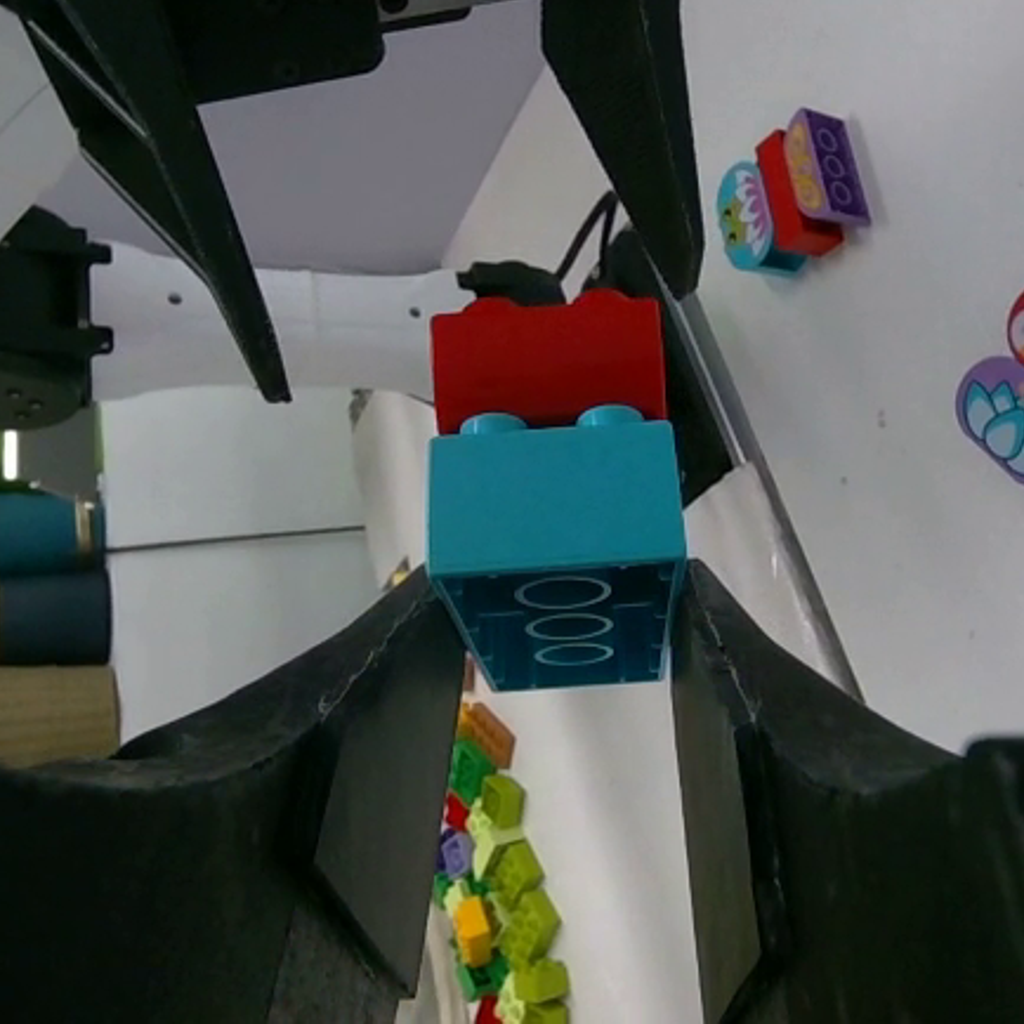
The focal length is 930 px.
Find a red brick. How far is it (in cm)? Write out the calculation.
Pixel: (543, 359)
Opposite edges: (432, 368), (665, 352)
Apparent span = sqrt((665 - 432)**2 + (368 - 352)**2) = 234 px
True span ~ 3.2 cm
Depth = focal length * true span / apparent span = 930 * 3.2 / 234 = 12.7 cm
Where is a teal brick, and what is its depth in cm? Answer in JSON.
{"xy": [555, 550], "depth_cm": 11.0}
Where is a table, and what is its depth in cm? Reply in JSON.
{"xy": [621, 860], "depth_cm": 67.3}
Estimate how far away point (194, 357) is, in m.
0.46
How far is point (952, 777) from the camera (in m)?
0.03
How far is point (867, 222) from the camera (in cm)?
47.9
